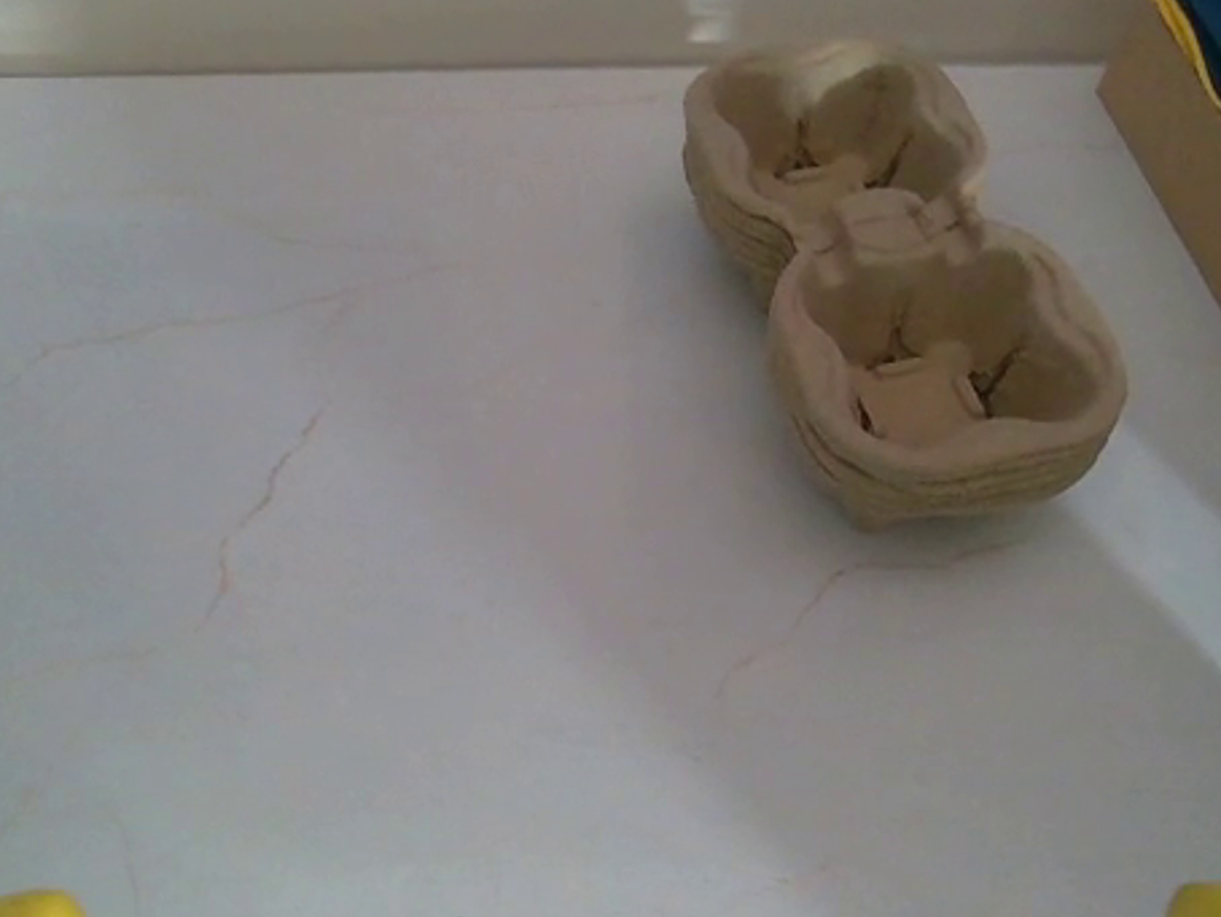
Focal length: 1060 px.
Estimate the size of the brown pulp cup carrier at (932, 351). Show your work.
Real size ≈ 10.9 cm
Edge pixels: (776, 375), (1106, 325)
Apparent size = √((1106 − 776)² + (375 − 325)²) = 334 px
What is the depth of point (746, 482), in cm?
39.7
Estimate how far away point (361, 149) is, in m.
0.503
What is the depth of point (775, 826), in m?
0.329
